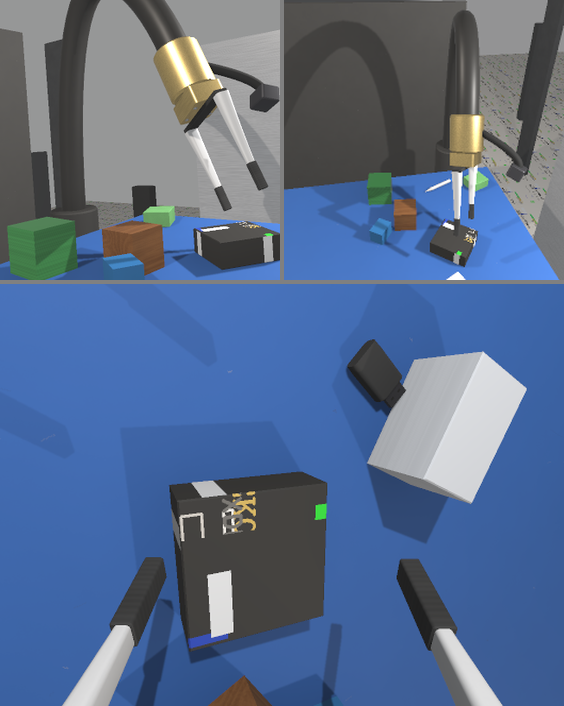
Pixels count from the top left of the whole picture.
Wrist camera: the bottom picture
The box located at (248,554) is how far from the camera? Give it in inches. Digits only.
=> 6.7
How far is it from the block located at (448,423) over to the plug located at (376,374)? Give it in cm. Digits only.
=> 4.8
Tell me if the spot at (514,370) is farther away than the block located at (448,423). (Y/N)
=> Y
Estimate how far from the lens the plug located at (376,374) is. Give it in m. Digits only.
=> 0.199
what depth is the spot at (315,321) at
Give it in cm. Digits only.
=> 18.5
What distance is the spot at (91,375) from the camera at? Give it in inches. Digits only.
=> 5.9
